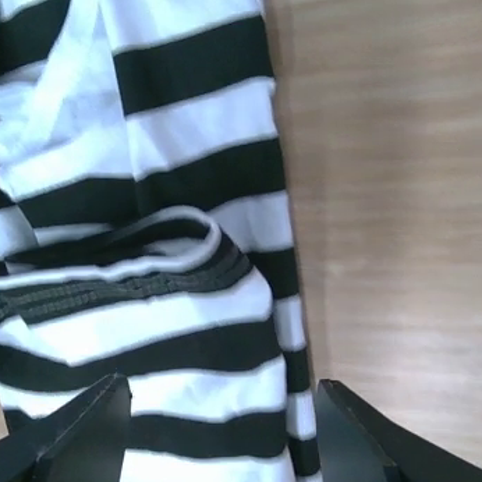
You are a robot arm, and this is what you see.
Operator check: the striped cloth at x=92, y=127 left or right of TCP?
left
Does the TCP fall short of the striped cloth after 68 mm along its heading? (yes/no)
yes
